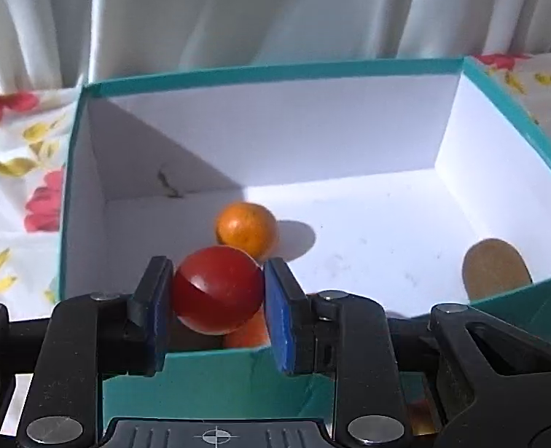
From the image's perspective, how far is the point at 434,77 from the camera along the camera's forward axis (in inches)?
15.19

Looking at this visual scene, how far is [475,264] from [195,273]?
25.7 cm

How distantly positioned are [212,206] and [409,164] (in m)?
0.167

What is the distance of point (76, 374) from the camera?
0.247 ft

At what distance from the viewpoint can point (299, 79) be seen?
36.4cm

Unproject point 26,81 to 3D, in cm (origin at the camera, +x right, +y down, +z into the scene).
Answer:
(-23.8, -13.2, 47.0)

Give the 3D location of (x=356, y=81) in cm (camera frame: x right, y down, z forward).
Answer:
(5.9, -9.9, 37.5)

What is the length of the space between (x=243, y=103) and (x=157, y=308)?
0.275m

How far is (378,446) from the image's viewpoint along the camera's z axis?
65mm

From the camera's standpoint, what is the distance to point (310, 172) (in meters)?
0.426

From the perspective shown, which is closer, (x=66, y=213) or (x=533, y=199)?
(x=66, y=213)

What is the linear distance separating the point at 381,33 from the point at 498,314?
41.1cm

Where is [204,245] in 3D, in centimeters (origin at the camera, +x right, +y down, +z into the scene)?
(-5.0, 1.5, 38.1)

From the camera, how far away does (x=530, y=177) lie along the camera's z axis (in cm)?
33.2

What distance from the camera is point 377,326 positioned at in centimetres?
9.5

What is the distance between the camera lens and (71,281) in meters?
0.237

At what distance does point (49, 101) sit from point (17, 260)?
0.188 meters

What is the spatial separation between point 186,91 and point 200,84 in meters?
0.010

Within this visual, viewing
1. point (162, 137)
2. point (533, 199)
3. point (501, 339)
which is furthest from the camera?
point (162, 137)

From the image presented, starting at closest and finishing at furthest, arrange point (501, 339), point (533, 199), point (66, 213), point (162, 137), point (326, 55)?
point (501, 339), point (66, 213), point (533, 199), point (162, 137), point (326, 55)

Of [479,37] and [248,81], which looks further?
[479,37]

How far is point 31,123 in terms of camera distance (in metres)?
0.457
